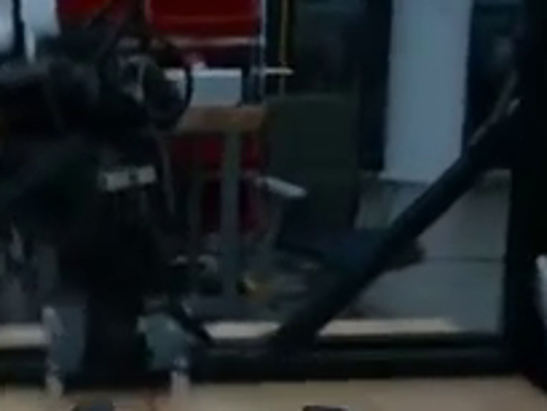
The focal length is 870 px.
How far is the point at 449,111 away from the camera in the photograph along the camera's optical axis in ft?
17.50

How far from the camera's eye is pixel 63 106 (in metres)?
0.57

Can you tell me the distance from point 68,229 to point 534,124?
0.44 m

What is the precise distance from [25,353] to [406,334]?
1.289 ft

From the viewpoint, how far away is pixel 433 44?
17.430 ft

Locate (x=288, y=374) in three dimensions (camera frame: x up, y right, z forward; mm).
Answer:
(-162, 12, 833)

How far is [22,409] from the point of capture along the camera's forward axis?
0.72 metres

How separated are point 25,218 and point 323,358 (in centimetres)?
39.6

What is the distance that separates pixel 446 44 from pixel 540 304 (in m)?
4.67

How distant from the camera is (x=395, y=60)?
527.5cm

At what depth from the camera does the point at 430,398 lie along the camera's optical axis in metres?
0.79

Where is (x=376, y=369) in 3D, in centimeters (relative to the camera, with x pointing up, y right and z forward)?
(-15.8, 9.6, 84.7)

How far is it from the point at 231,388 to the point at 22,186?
13.61 inches

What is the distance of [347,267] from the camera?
0.85m

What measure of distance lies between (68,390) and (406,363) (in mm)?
324

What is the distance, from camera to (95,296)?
74.5 cm

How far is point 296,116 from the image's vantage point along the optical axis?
4319 mm

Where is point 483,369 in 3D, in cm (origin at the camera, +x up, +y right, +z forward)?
(-15.9, 19.9, 86.4)
